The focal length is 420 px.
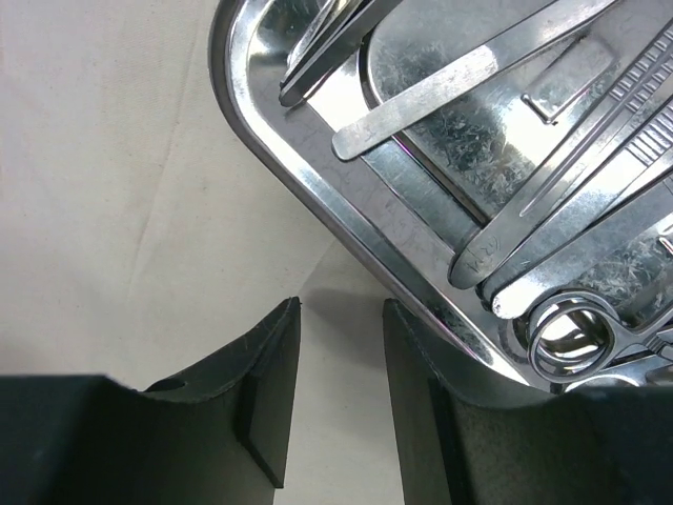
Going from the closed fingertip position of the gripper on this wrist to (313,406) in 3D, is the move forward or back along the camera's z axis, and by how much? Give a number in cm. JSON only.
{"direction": "forward", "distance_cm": 2.0}

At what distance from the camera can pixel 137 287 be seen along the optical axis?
0.175m

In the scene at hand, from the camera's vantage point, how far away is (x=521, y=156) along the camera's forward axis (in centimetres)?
12.6

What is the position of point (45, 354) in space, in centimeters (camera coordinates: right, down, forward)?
(-14.6, 4.6, 20.0)

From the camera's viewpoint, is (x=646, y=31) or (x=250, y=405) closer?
(x=250, y=405)

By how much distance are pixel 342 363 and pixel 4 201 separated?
16.4 cm

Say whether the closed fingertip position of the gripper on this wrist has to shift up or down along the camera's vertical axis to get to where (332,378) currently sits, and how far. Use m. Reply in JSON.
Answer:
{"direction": "down", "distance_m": 0.029}

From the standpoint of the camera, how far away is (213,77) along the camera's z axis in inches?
5.28

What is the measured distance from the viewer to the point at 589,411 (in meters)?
0.032

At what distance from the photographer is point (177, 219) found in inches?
6.36

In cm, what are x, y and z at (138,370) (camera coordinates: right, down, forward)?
(-9.5, 5.1, 18.8)

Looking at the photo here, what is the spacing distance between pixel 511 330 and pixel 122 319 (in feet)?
0.527

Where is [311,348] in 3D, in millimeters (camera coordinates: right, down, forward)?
(-13, 35, 161)

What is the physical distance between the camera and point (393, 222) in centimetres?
13.9

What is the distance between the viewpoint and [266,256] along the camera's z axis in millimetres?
156

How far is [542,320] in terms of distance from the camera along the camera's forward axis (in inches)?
5.33

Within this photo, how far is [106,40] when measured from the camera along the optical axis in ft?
0.490

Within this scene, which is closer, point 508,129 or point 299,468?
point 508,129

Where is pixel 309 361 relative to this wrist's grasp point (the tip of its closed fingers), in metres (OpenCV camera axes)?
(-0.012, 0.023, 0.014)

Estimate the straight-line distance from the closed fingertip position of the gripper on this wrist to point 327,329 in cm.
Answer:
1.3

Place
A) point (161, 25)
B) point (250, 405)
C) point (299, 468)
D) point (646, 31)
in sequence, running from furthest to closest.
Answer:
point (299, 468)
point (161, 25)
point (646, 31)
point (250, 405)

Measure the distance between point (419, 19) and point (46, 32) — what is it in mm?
139

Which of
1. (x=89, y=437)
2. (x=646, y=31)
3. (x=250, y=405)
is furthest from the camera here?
(x=646, y=31)

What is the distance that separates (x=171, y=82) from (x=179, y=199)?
0.042 m

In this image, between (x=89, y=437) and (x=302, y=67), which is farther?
(x=302, y=67)

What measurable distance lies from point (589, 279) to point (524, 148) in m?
0.046

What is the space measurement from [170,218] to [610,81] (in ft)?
0.509
